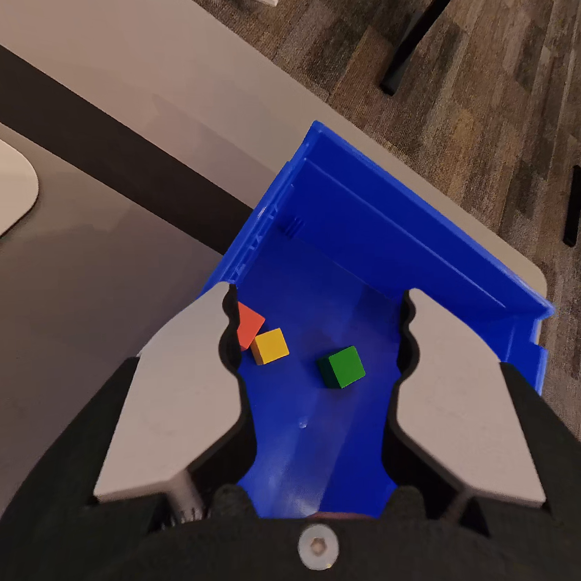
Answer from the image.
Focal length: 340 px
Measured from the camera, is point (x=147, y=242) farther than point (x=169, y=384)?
yes
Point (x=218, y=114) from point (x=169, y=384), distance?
273 millimeters
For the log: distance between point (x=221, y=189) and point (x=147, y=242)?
71 millimeters
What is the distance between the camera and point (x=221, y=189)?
282 millimeters
